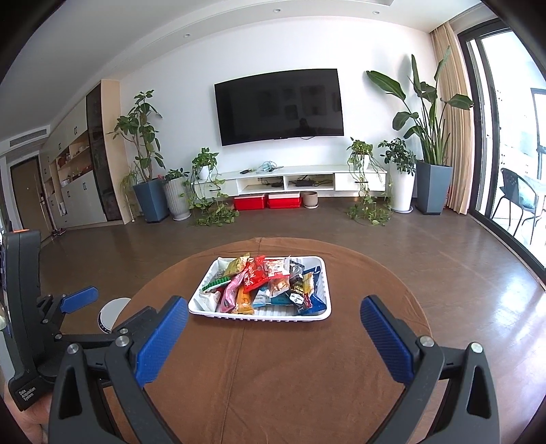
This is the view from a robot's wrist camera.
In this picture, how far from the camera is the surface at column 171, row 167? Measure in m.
2.18

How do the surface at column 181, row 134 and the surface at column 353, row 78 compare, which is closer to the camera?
surface at column 353, row 78

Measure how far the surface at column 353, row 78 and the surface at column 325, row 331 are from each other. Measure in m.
2.25

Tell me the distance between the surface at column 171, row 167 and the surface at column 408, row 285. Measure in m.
2.56

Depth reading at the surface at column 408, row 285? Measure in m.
0.98

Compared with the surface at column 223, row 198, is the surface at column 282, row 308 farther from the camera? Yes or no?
no

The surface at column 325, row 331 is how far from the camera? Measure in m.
0.31

